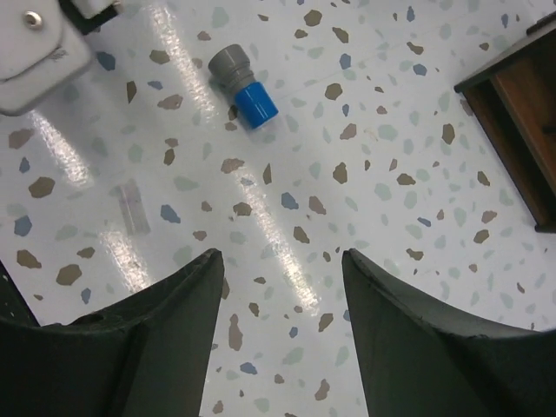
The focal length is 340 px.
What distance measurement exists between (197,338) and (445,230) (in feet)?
1.005

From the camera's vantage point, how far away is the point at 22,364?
42mm

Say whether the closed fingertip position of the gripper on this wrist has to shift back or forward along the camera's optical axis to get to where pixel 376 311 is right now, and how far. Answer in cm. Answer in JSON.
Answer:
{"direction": "back", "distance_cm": 5.3}

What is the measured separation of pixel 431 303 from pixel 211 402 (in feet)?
0.863

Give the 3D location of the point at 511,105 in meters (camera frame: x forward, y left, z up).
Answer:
(0.316, -0.212, 0.101)

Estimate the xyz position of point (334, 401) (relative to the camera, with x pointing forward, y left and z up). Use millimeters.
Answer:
(313, -46, -174)

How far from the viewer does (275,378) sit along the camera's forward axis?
0.988 ft

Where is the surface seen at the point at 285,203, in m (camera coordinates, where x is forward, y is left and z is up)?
(0.308, 0.000, 0.009)

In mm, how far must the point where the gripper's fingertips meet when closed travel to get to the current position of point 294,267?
162

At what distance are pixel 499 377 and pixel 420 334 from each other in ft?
0.062

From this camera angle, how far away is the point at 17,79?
11.7cm

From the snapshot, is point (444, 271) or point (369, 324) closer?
point (369, 324)

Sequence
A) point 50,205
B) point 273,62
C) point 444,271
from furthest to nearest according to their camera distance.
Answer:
1. point 444,271
2. point 273,62
3. point 50,205

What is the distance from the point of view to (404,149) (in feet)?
1.108

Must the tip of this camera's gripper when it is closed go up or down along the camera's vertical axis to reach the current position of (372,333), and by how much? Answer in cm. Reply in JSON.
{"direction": "down", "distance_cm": 1.7}

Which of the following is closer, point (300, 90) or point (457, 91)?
point (300, 90)

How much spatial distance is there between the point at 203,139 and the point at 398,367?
0.834 ft

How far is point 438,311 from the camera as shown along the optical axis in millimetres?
79

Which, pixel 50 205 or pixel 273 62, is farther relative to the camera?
pixel 273 62

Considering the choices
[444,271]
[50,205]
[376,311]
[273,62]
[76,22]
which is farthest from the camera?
[444,271]

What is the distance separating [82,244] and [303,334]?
0.657 ft

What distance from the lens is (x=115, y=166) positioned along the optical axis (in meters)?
0.275

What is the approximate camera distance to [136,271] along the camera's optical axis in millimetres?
276

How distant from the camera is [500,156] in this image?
0.362 metres

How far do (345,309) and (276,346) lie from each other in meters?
0.071

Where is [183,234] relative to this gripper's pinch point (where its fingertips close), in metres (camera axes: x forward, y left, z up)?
(0.137, 0.083, 0.000)

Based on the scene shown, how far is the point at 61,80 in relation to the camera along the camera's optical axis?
123 mm
